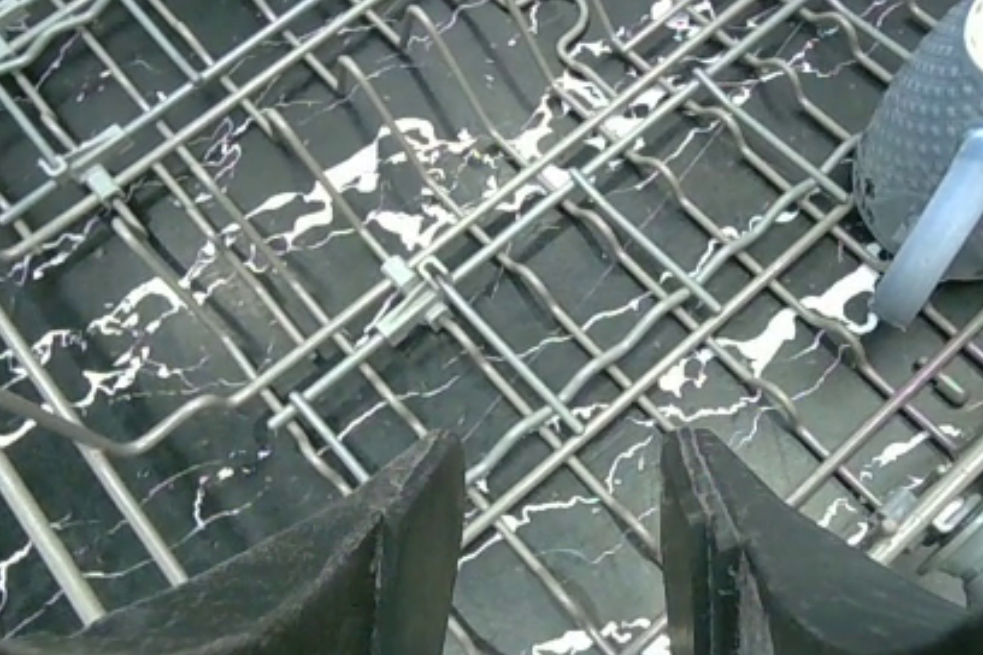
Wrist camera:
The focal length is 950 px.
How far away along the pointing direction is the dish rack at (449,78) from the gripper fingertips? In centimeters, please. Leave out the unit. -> 21.8
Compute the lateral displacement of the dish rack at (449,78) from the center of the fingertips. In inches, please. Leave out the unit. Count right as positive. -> -1.9
